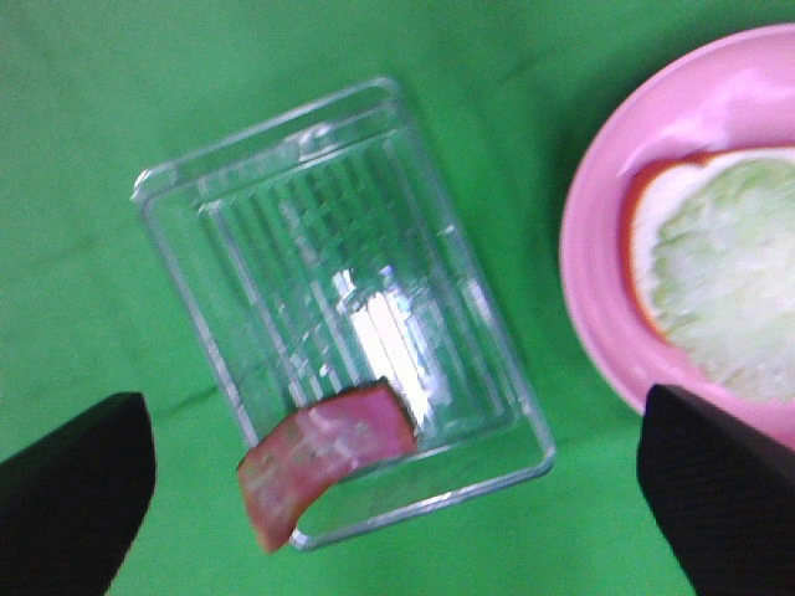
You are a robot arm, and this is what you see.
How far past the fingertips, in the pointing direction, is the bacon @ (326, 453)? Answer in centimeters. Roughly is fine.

around 17 cm

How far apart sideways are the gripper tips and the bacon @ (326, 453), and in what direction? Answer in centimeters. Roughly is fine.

left 3 cm

